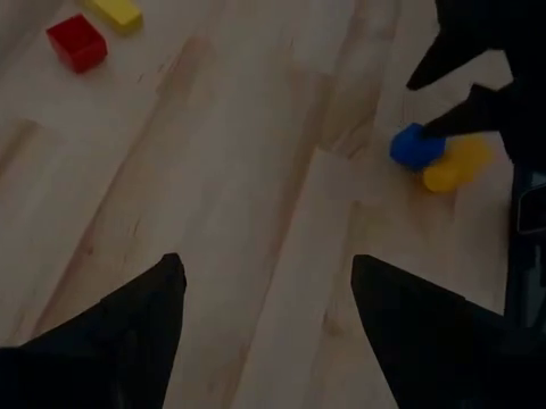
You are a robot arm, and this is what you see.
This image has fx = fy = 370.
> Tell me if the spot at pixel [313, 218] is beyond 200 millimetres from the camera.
yes
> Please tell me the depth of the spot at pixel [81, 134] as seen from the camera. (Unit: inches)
10.7 inches
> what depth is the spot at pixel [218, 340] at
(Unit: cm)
25.2 centimetres
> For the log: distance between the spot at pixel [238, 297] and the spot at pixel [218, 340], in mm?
33 millimetres
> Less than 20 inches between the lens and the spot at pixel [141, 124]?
yes
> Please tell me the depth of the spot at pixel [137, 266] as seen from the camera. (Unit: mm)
253 millimetres
